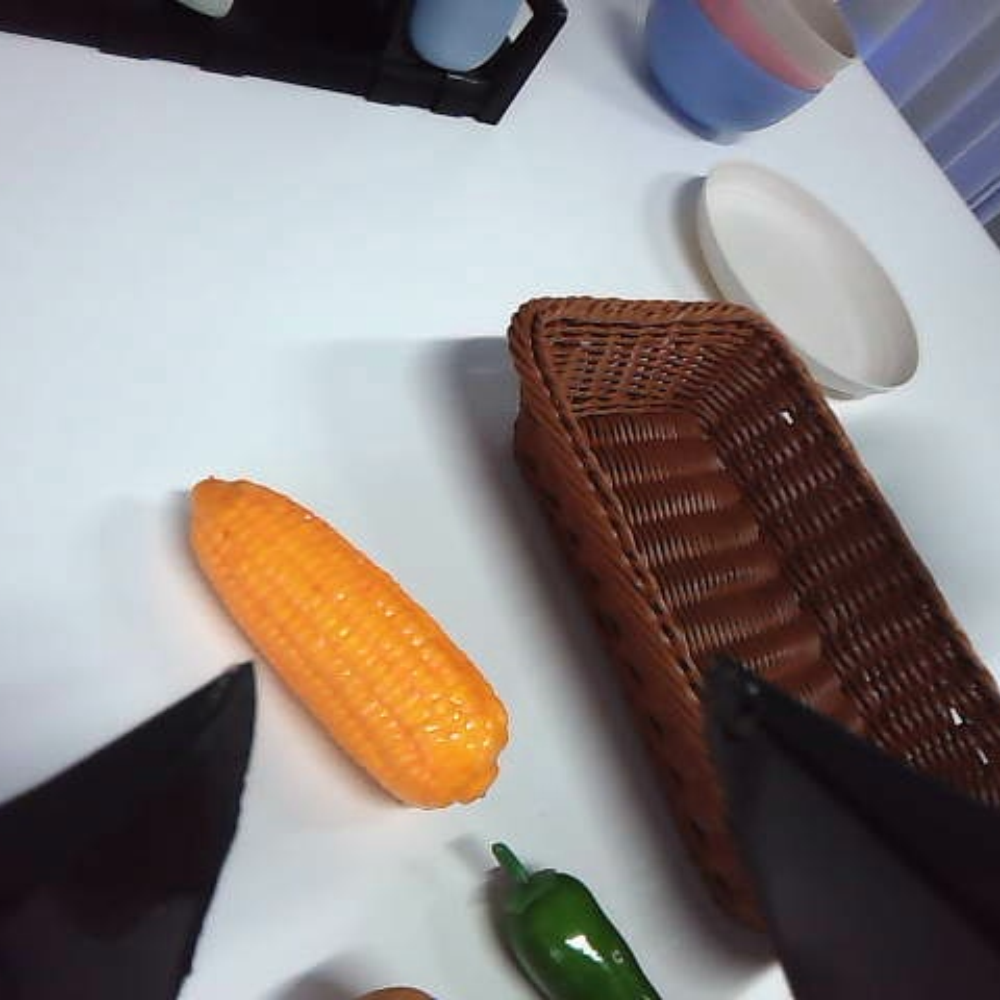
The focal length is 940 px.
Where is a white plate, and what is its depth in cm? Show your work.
Location: (811, 278)
Endpoints: (702, 184), (911, 376)
Apparent span = sqrt((911 - 702)**2 + (376 - 184)**2) = 284 px
True span ~ 19.8 cm
Depth = focal length * true span / apparent span = 940 * 19.8 / 284 = 65.5 cm
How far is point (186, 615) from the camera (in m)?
0.323
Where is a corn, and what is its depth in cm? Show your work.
Location: (346, 640)
Endpoints: (203, 479), (484, 793)
Apparent span = sqrt((484 - 203)**2 + (793 - 479)**2) = 421 px
True span ~ 14.0 cm
Depth = focal length * true span / apparent span = 940 * 14.0 / 421 = 31.3 cm
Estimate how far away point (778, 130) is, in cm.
83.0
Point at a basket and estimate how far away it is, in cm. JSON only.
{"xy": [634, 605], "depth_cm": 34.5}
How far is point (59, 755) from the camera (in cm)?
28.1
